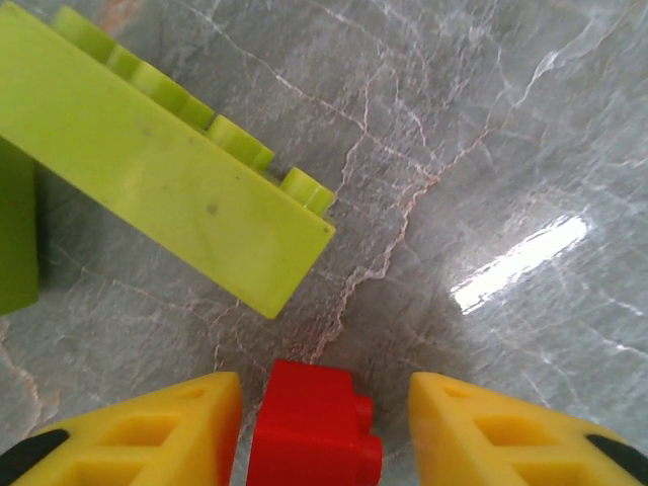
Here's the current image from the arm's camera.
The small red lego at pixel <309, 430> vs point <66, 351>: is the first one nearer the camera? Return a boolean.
true
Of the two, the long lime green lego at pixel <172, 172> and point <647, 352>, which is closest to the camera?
the long lime green lego at pixel <172, 172>
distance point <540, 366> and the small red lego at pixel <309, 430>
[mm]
64 mm
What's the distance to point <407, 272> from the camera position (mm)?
97 mm
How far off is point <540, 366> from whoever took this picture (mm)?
99 mm
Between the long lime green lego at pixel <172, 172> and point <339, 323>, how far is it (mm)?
55 mm
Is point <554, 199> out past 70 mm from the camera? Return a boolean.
true
